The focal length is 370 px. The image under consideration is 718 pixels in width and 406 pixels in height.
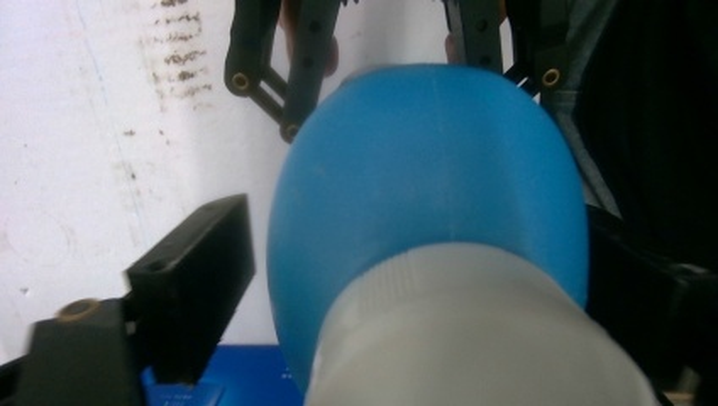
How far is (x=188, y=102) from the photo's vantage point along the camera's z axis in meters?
0.252

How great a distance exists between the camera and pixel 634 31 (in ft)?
0.965

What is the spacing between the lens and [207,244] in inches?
3.09

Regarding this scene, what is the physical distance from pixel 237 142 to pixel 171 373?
0.688 ft

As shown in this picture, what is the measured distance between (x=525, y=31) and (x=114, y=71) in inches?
10.18

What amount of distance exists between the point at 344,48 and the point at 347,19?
0.68 inches

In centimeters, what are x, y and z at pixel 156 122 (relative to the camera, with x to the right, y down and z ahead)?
(-14.3, -5.7, 25.7)

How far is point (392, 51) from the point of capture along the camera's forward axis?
240 millimetres

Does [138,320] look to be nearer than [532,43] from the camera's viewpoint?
Yes

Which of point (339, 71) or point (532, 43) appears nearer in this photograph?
point (532, 43)

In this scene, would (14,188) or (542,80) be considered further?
(14,188)

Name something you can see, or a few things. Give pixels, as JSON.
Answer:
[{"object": "white cap", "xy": [474, 337]}]

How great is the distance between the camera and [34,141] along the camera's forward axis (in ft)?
0.863

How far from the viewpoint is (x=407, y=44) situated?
0.782 feet

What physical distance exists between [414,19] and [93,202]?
26.7 cm

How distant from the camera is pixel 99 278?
0.978 feet

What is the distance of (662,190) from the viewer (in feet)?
1.004

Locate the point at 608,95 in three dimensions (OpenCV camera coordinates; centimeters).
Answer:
(21.8, -9.4, 31.9)
